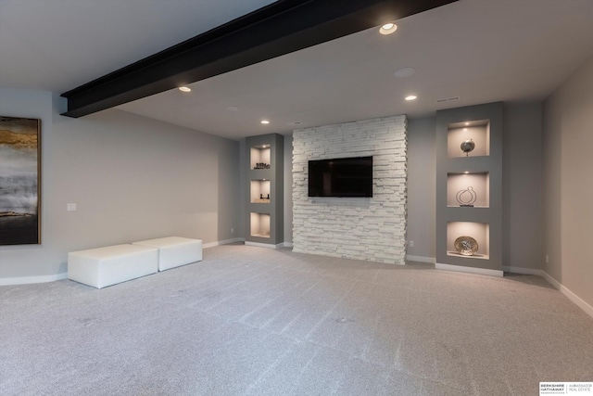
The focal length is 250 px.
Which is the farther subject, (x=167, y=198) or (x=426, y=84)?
(x=167, y=198)

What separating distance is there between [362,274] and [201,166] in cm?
443

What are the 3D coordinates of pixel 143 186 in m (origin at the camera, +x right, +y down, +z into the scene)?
(-3.02, -0.22, 5.03)

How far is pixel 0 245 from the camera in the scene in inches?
141

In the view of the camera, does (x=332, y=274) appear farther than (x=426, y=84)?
Yes

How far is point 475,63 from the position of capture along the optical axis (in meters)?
2.88

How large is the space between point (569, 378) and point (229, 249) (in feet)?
18.2

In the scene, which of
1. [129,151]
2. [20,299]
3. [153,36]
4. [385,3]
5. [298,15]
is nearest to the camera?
[385,3]

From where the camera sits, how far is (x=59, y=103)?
3912 mm

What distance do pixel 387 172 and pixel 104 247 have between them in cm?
530

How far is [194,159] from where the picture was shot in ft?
19.7

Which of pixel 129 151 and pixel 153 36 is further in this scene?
pixel 129 151

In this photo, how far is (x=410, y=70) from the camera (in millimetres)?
3029

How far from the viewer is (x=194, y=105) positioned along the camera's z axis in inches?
168

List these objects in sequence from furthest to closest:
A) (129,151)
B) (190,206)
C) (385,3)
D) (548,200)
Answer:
(190,206) → (129,151) → (548,200) → (385,3)

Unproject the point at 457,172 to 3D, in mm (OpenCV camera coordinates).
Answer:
(2853, -444, 4523)

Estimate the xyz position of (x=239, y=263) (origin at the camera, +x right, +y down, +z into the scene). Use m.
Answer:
(-1.09, 1.25, 4.86)

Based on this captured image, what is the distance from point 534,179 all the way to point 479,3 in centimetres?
359

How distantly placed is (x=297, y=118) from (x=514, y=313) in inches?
171

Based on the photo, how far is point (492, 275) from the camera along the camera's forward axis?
418cm

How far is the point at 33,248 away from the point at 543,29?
21.9ft

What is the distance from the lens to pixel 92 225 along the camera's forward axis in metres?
4.30

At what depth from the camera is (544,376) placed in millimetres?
1868
